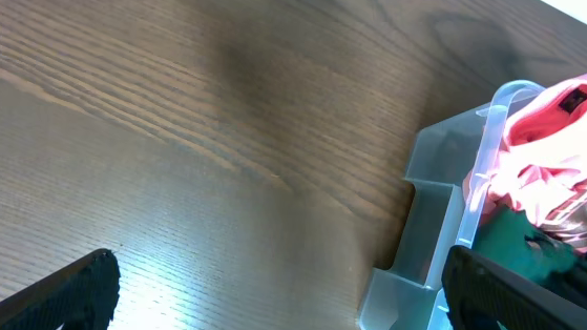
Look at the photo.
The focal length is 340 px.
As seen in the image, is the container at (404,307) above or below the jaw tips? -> below
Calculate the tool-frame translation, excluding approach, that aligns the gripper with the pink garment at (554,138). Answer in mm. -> right: 204 mm and down: 30 mm
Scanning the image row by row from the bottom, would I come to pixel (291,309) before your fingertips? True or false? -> true
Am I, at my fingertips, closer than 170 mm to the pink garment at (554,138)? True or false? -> false
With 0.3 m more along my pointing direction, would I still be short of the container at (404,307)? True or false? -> false
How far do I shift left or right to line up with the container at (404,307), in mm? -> right: 122 mm
